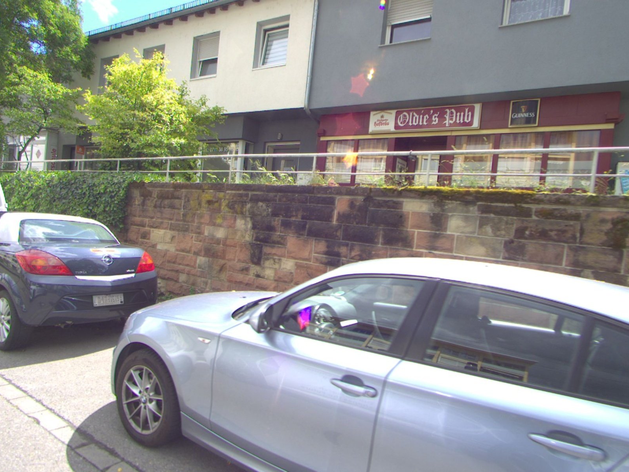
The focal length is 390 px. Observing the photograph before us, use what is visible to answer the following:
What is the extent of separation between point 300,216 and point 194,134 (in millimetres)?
4250

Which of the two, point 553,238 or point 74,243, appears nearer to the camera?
point 553,238

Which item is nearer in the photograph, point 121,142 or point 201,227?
point 201,227

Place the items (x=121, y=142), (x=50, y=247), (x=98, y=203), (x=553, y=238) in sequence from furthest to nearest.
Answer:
1. (x=121, y=142)
2. (x=98, y=203)
3. (x=50, y=247)
4. (x=553, y=238)

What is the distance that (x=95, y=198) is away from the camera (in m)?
7.40

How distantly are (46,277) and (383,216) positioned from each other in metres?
3.58

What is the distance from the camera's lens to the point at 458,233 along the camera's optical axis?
13.2 ft

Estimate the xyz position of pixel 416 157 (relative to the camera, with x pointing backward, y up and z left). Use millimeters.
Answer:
(-4477, 860, -1167)

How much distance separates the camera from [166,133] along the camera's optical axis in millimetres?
8230

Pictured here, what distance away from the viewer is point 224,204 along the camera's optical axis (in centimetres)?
583

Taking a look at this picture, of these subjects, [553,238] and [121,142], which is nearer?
[553,238]

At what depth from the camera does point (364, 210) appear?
461 centimetres

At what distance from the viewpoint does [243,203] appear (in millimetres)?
5623

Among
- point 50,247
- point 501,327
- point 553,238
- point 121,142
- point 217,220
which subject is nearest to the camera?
point 501,327

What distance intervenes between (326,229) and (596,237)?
272cm

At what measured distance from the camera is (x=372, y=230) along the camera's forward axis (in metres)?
4.53

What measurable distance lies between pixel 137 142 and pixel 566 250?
743 centimetres

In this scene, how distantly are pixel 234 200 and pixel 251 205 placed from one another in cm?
32

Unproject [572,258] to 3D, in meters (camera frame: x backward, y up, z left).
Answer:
(-3.51, -0.20, -2.32)

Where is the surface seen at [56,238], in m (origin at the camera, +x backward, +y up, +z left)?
(-4.60, -0.03, 3.07)

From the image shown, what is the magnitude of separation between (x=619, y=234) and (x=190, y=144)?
7675 millimetres

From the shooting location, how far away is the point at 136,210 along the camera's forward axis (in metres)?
7.01

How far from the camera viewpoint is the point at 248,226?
18.4 feet
